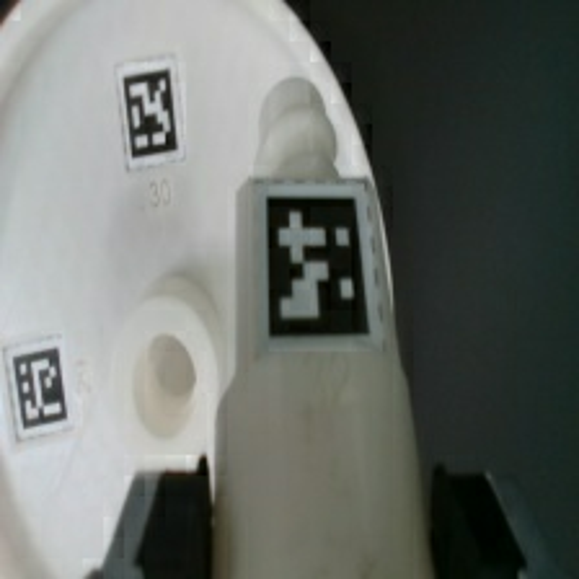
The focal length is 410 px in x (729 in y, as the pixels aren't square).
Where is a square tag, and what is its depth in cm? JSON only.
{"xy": [151, 112], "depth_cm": 18.2}
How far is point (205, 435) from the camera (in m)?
0.20
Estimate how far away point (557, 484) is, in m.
0.23
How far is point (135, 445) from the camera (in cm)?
19.0
